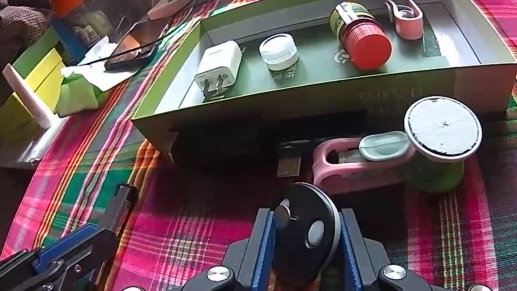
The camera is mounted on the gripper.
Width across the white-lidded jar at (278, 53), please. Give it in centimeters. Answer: 2.7
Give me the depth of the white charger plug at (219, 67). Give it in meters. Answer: 0.215
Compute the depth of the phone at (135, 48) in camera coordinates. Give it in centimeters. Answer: 34.1
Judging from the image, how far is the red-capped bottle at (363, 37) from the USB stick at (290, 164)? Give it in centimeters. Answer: 9.1
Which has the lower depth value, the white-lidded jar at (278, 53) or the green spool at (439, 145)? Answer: green spool
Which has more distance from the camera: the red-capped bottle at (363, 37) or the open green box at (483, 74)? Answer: red-capped bottle
